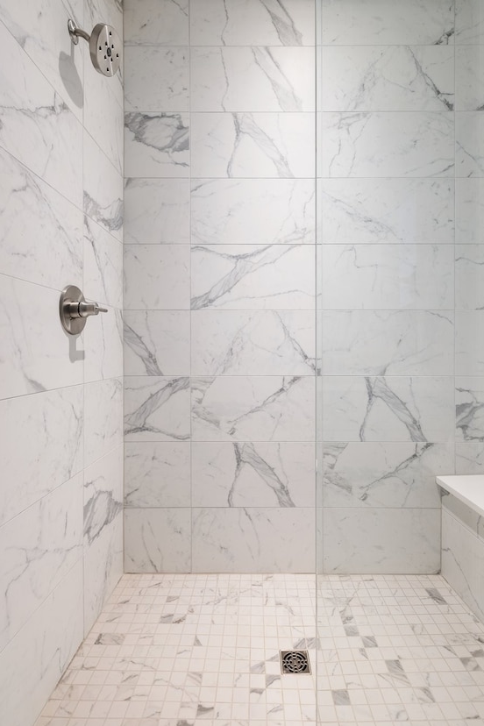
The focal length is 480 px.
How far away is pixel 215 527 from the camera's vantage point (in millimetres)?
1978

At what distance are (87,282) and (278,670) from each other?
4.25 ft

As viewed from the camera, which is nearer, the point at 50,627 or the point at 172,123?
the point at 50,627

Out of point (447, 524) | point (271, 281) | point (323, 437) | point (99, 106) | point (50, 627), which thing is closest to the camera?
point (447, 524)

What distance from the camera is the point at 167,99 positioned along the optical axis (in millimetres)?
1947

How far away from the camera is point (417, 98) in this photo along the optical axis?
1.20ft

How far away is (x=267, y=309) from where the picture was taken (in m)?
1.96

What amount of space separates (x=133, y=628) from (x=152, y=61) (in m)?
2.13

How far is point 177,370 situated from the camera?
1.98m

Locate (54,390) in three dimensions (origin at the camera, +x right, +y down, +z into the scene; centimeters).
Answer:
(-51, 7, 131)

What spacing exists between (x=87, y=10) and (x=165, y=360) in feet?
4.02

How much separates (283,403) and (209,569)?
0.74 metres

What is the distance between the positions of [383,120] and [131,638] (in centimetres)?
162

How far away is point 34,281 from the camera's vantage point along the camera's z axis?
1.19 metres

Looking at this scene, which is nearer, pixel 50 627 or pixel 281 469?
pixel 50 627

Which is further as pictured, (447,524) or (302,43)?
(302,43)

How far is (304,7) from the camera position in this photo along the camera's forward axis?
75.4 inches

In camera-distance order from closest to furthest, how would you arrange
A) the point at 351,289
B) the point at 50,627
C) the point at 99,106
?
the point at 351,289 < the point at 50,627 < the point at 99,106

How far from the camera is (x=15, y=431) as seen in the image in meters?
1.10

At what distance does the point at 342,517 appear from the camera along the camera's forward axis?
547mm

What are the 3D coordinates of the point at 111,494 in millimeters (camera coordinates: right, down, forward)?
(-490, 498, 1825)

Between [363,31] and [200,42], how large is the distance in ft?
5.92

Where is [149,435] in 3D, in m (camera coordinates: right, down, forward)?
(-0.38, 0.30, 1.98)
